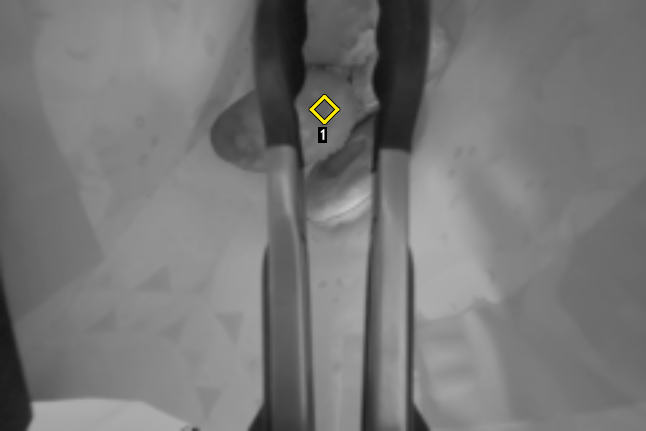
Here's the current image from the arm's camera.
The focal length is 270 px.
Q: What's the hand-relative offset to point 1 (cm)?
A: 0.4 centimeters to the left, then 7.4 centimeters up, then 12.2 centimeters forward.
